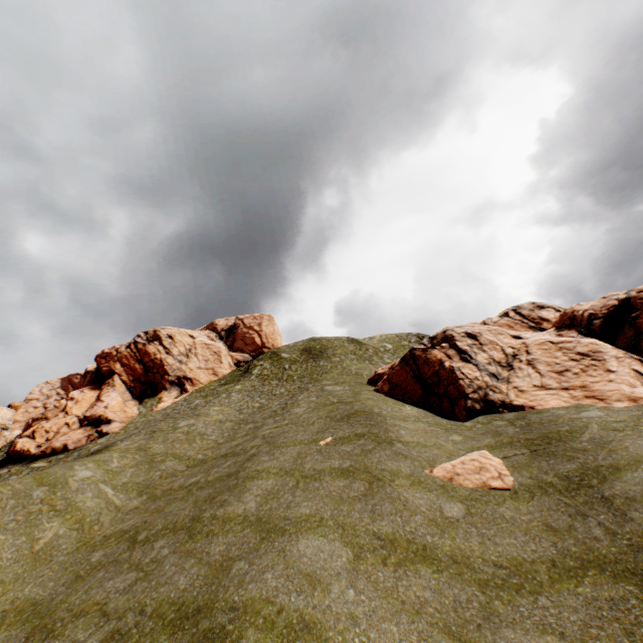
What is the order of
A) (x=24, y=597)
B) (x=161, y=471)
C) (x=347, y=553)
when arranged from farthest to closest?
(x=161, y=471)
(x=24, y=597)
(x=347, y=553)

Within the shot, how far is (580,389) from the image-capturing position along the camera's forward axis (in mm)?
16594

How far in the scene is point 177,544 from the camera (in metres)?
11.2

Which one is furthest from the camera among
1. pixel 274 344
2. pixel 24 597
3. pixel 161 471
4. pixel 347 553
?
pixel 274 344

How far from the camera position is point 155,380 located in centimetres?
4238

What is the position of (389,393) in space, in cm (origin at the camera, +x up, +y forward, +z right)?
(-548, 2452, 517)

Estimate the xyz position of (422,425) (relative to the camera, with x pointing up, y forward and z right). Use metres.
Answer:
(-5.77, 17.84, 5.60)

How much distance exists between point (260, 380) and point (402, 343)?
2064cm

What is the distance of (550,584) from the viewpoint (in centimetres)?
748

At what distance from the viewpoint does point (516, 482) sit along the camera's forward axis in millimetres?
11445

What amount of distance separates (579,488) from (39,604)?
17610 mm

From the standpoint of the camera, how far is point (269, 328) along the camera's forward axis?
52.4 meters

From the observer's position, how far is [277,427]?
866 inches

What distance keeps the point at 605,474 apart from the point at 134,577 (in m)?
15.2

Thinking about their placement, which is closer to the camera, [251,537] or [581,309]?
[251,537]

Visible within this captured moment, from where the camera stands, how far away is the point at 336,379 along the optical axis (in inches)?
1273

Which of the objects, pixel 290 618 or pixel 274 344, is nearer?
pixel 290 618

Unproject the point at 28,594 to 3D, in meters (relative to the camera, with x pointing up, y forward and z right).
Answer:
(-9.36, 11.03, -10.05)

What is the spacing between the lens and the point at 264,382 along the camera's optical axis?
123ft

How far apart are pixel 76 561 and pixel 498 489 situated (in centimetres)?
1607

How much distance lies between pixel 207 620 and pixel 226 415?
2221 cm

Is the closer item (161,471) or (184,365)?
(161,471)

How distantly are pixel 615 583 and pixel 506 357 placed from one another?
16.2 metres
